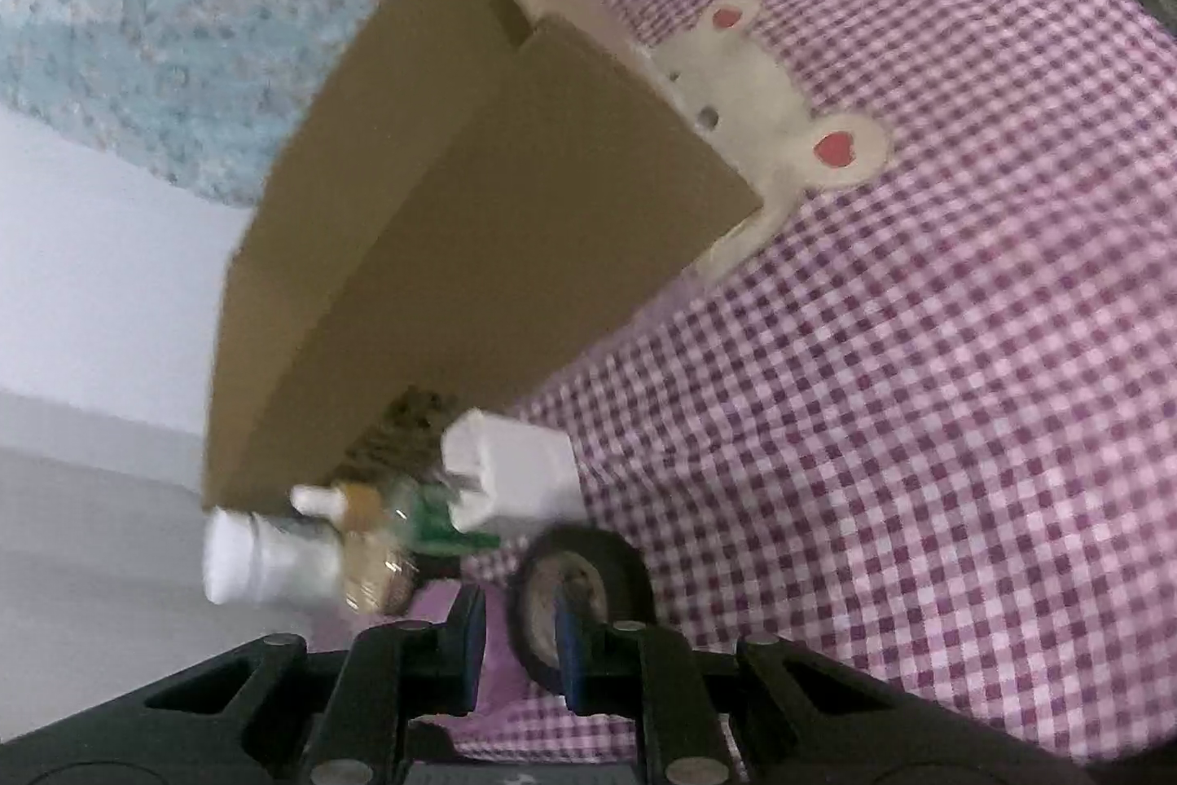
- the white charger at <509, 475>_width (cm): 5.1
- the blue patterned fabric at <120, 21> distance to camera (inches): 25.5
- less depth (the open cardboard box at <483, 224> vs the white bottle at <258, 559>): open cardboard box
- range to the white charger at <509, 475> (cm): 23.2
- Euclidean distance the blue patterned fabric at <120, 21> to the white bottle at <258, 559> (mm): 986
